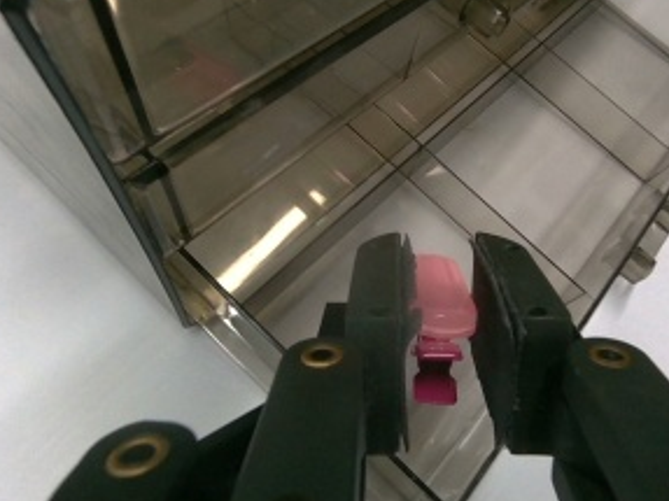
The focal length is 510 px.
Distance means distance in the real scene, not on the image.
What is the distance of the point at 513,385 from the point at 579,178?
0.433 feet

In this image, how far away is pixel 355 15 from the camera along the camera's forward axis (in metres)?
0.095

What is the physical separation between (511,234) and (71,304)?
0.132 m

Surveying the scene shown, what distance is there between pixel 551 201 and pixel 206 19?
14.1 centimetres

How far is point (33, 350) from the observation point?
0.135 metres

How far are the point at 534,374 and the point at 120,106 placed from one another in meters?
0.067

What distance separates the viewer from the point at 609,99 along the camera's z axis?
19.6cm

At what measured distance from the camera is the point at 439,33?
13.2 centimetres

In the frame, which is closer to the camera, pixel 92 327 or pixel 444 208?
pixel 92 327

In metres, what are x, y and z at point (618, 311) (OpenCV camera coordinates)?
(0.094, 0.020, 0.157)

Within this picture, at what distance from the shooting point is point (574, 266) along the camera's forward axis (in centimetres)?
16.3

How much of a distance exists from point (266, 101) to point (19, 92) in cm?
3.7

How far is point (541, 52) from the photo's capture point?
7.96 inches

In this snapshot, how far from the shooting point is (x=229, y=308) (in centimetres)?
13.2

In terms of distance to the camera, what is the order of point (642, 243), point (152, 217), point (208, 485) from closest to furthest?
point (208, 485)
point (152, 217)
point (642, 243)

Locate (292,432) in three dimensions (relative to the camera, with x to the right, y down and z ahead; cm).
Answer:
(-0.4, 2.0, 5.7)

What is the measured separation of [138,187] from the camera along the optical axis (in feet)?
0.262

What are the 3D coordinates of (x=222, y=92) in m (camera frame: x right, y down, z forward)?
(-0.017, -0.025, 0.081)

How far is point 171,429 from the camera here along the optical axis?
0.062 m

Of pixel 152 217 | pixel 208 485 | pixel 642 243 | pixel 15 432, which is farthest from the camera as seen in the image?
pixel 642 243

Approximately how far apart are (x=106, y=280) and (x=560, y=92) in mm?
177

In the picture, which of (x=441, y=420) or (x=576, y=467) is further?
(x=441, y=420)
